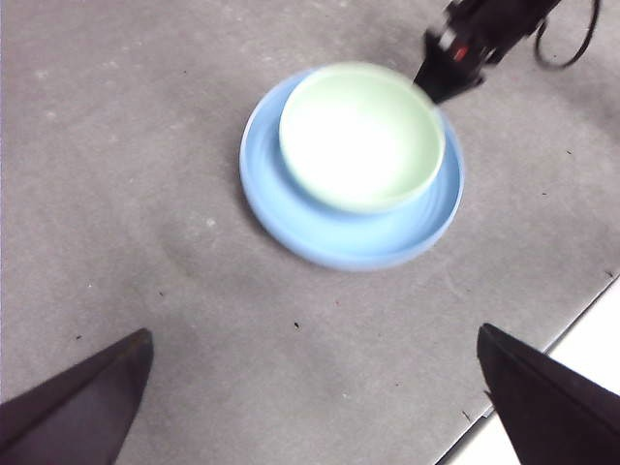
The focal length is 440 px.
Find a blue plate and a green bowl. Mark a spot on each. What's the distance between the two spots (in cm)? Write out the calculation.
Blue plate: at (339, 239), depth ~ 39.9 cm
Green bowl: at (362, 139), depth ~ 42.1 cm
Gap in the image plane ~ 9.8 cm
Depth gap = 42.1 - 39.9 = 2.2 cm
Straight-line distance = sqrt(gap in the image plane**2 + depth gap**2) = sqrt(9.8**2 + 2.2**2) = 10.0 cm
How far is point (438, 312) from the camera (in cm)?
40.8
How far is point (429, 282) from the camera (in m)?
0.423
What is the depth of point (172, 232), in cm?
42.8
